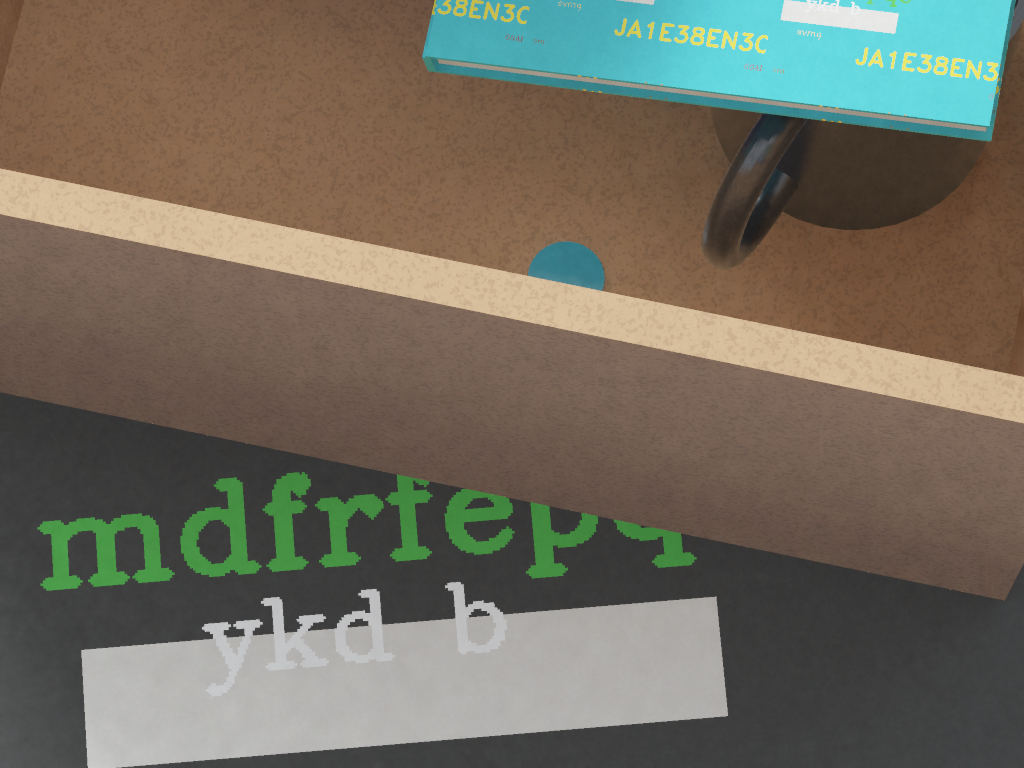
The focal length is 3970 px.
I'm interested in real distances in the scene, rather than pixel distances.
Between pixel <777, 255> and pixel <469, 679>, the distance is 14.0 centimetres.
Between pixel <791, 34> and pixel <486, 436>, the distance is 12.7 centimetres.
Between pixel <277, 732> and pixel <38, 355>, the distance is 11.6 centimetres.
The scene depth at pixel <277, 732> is 102.6 centimetres.
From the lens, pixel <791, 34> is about 94.6 centimetres away.
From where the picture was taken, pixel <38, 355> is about 100.3 centimetres away.
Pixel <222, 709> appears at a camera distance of 102.8 centimetres.
